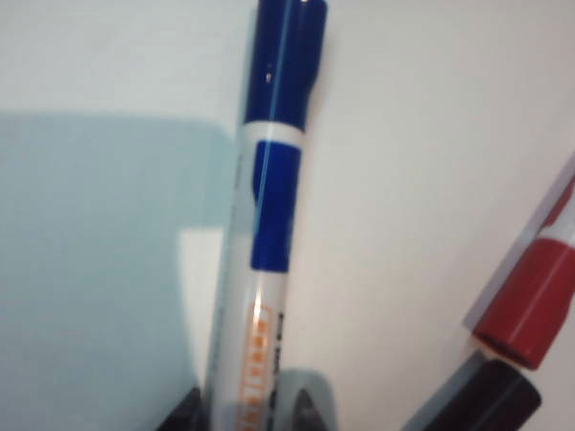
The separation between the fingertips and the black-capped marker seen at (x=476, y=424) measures 5 cm.
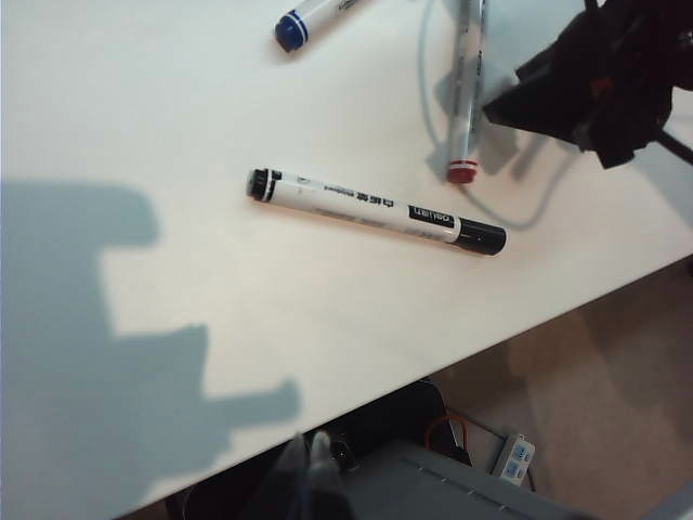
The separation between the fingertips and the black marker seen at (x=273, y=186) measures 16 cm.
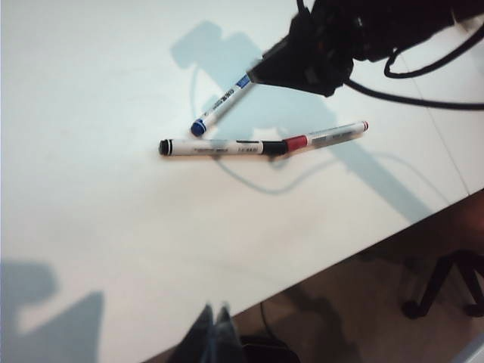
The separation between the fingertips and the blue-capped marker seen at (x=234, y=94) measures 33 cm.
